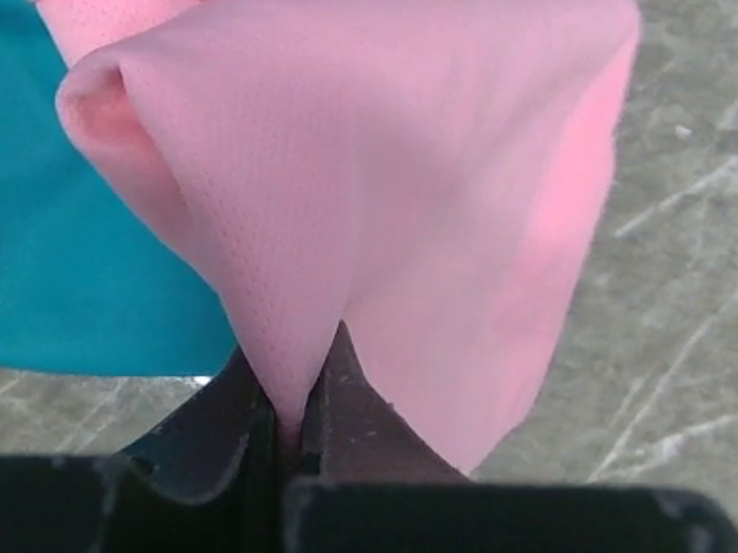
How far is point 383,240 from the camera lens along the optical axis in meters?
0.171

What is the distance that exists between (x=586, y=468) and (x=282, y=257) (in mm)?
364

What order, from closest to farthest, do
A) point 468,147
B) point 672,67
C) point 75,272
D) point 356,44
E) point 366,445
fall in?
1. point 366,445
2. point 356,44
3. point 468,147
4. point 75,272
5. point 672,67

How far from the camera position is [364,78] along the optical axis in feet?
0.483

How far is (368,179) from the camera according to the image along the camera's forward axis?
0.152 meters

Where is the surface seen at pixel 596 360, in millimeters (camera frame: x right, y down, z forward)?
(127, 47, 425)

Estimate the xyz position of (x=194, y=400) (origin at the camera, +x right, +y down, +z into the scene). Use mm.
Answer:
(-23, 16, 99)

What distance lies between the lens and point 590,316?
1.374 feet

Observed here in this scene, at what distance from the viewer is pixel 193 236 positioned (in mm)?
118

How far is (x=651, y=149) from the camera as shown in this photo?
408 millimetres

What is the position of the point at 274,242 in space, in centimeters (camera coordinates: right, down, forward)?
(-1.5, -0.6, 11.9)

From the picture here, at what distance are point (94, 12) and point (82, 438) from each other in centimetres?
28.4

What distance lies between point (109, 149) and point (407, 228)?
0.082m

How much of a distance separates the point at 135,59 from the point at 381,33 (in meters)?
0.060

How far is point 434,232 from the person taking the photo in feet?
0.634

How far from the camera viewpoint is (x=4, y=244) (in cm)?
26.7

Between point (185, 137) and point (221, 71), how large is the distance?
0.63 inches

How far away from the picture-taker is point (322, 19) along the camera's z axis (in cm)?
14.6

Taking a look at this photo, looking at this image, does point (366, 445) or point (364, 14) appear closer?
point (366, 445)

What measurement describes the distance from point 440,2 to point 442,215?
5.3 cm

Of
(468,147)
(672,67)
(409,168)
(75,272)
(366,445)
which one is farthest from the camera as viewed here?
(672,67)

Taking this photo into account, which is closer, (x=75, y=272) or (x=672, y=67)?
(x=75, y=272)

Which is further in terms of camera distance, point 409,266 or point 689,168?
point 689,168
